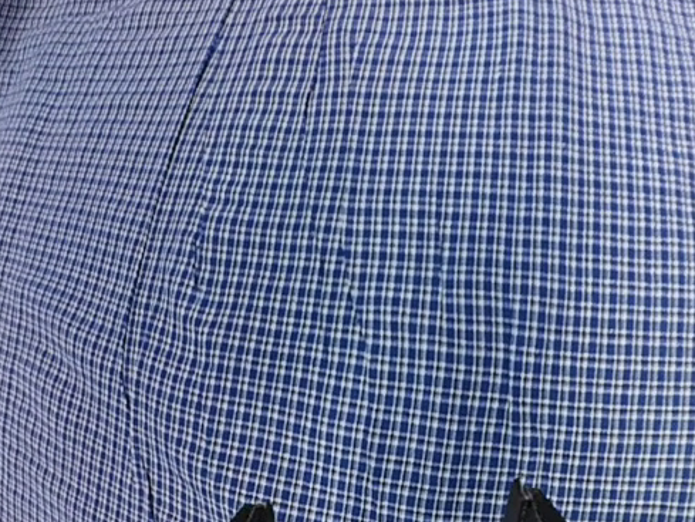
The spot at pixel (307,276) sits twenty centimetres from the camera.
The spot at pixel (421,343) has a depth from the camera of eighteen centimetres.
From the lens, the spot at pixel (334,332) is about nineteen centimetres away.
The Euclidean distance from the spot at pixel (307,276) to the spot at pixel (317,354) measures three centimetres.
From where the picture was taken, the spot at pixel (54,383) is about twenty-three centimetres away.
